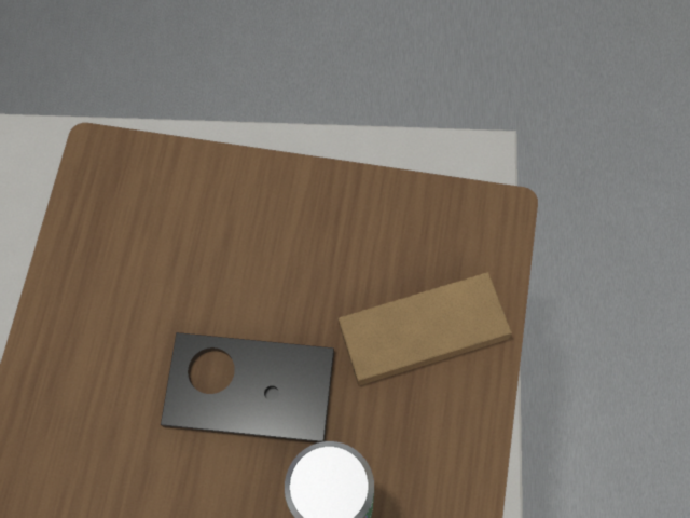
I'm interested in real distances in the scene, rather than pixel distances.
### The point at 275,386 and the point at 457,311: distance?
Approximately 5.8 in.

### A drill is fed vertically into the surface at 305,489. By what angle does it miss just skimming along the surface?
Approximately 90 degrees.

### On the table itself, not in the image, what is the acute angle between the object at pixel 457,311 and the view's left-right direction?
Approximately 17 degrees.

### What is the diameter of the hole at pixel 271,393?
Approximately 0.4 in.

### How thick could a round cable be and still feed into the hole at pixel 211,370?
Approximately 1.4 in.

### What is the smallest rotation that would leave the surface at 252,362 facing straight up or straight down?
Approximately 0 degrees.

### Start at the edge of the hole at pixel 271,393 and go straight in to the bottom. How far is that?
Approximately 0.3 in.

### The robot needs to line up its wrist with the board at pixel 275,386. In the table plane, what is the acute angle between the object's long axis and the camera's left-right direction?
Approximately 6 degrees.

